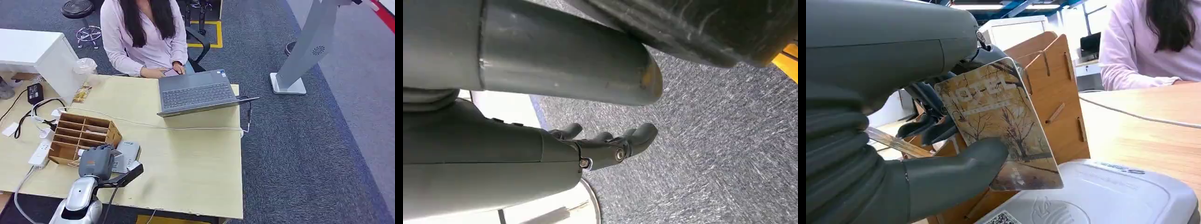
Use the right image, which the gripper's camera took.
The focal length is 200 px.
Prompt: Range to the spot at (1032,87)? Give it in inches.
Response: 6.4 in

